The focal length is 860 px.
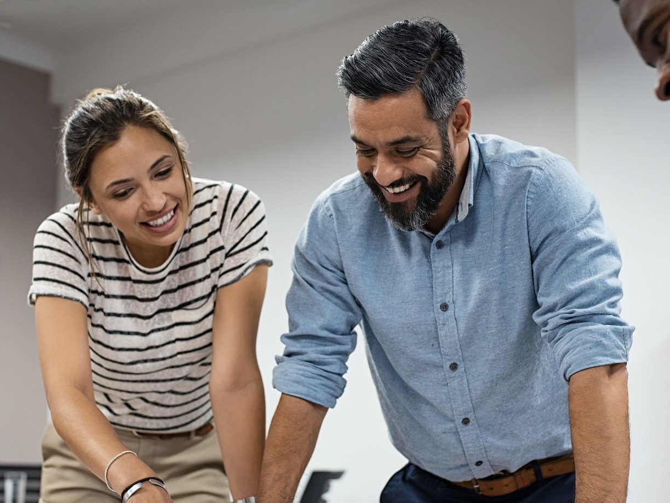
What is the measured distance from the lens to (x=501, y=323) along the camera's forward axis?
164cm

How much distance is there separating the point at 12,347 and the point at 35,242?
3464 mm

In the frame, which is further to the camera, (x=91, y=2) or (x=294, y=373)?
(x=91, y=2)

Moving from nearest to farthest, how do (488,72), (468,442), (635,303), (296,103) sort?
(468,442)
(635,303)
(488,72)
(296,103)

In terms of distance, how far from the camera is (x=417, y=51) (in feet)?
5.25

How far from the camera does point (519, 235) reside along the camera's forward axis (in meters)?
1.62

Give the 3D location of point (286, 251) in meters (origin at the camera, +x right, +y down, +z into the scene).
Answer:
(-0.25, 0.00, 4.40)

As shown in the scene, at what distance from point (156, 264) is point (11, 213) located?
360 centimetres

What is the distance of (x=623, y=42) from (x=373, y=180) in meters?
2.07

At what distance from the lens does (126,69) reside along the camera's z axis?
5.16 metres

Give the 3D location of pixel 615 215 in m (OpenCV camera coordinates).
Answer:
(1.04, -0.13, 3.22)

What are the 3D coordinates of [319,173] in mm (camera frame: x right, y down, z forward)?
(-77, -390, 4297)

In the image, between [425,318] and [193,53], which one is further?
[193,53]

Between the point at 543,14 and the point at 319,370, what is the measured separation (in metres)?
2.46

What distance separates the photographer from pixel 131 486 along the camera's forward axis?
150 centimetres

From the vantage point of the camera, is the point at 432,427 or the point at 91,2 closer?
the point at 432,427

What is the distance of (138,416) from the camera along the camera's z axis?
190 centimetres

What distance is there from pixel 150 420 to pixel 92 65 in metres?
3.88

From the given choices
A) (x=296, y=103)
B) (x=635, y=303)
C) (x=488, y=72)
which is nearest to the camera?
(x=635, y=303)

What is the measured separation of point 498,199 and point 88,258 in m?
0.85

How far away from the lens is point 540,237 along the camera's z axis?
1583mm

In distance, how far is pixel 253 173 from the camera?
4610 mm

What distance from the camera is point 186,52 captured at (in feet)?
16.0
